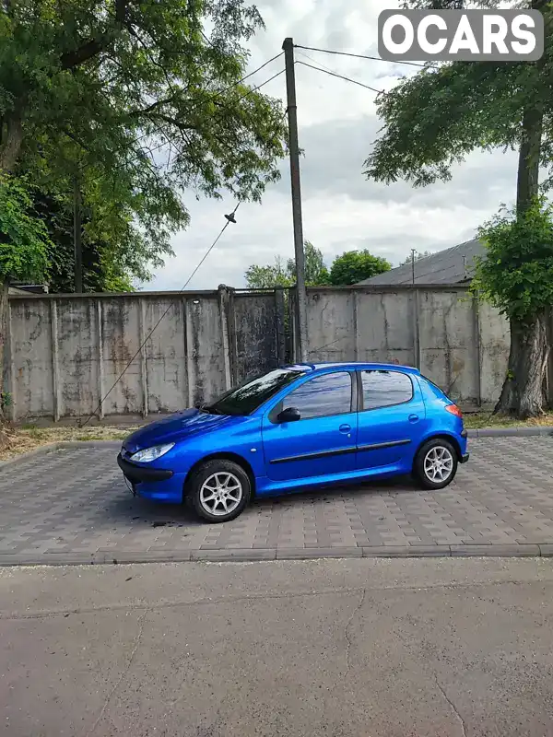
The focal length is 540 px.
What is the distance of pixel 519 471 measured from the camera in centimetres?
713

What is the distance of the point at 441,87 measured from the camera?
1038cm

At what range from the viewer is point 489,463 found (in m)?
7.61

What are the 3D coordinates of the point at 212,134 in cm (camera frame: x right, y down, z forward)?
(-150, -548, 1262)

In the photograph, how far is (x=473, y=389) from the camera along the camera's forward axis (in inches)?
461

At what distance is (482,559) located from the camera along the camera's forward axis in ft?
14.4

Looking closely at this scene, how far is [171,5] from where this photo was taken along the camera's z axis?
997cm

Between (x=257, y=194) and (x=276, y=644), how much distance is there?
1145 centimetres

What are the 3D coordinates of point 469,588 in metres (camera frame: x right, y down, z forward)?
(1.39, 1.58, 3.87)

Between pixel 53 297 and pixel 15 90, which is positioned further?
pixel 53 297

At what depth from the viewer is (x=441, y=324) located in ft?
38.2

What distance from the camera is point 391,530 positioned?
16.4 ft

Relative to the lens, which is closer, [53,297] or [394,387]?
[394,387]

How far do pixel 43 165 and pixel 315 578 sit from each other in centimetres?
1164

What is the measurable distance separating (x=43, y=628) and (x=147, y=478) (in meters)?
1.87

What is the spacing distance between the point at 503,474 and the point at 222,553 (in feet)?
13.7

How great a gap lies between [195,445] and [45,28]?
7.67 m

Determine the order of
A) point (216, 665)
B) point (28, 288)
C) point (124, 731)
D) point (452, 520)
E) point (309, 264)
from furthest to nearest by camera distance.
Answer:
point (309, 264) > point (28, 288) > point (452, 520) > point (216, 665) > point (124, 731)

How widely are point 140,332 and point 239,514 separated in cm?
664

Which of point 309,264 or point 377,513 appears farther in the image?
point 309,264

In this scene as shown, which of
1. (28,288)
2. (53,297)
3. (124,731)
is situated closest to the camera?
(124,731)

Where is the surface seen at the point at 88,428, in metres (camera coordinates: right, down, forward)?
(-3.78, 1.21, 10.80)

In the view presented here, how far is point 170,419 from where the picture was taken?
241 inches
